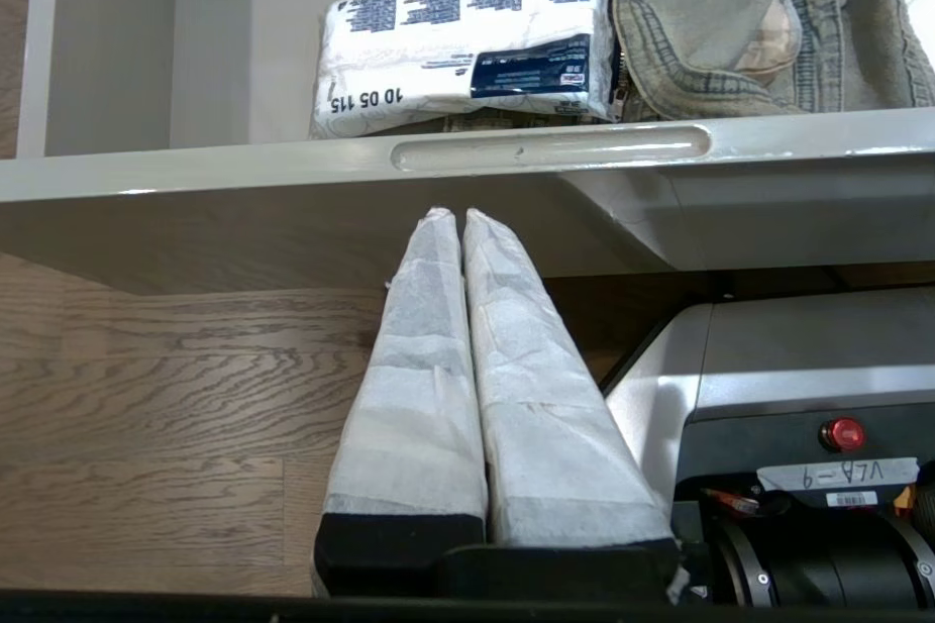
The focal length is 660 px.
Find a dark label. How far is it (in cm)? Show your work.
Position in the image: (531, 69)
Edge pixels: (474, 69), (587, 62)
Size in the image = √((587 - 474)² + (69 - 62)²) = 113 px
Physical size ≈ 6.8 cm
Depth = focal length × physical size / size in the image = 660 × 6.8 / 113 = 39.7 cm
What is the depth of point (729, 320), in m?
0.593
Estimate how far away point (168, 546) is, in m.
0.824
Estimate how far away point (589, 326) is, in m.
0.841
